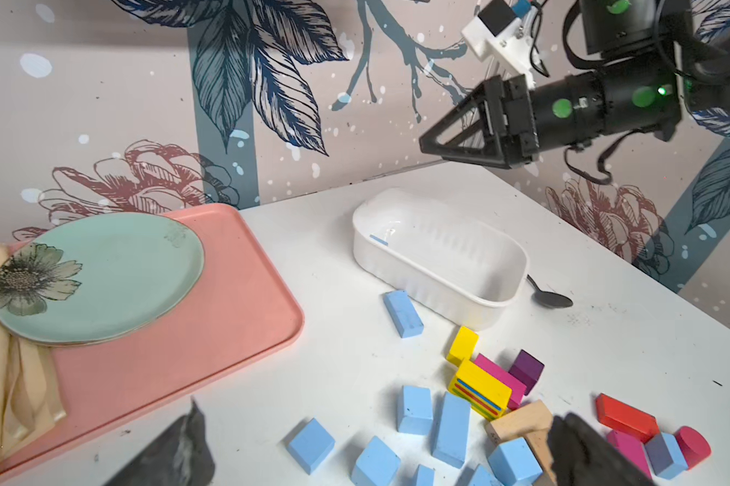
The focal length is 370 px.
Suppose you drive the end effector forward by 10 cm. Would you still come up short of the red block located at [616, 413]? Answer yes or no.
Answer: Yes
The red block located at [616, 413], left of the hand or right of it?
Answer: right
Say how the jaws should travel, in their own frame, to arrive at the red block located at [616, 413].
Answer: 27.1 cm to the right / 28.1 cm down / 21.5 cm forward
